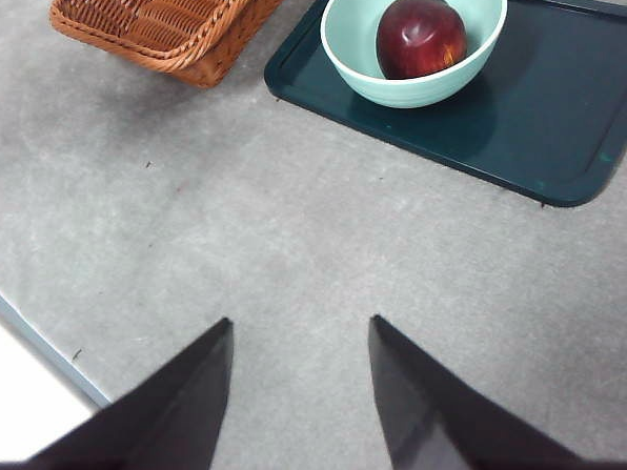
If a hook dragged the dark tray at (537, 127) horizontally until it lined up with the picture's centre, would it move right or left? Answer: left
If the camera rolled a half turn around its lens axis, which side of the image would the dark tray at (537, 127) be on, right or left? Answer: left
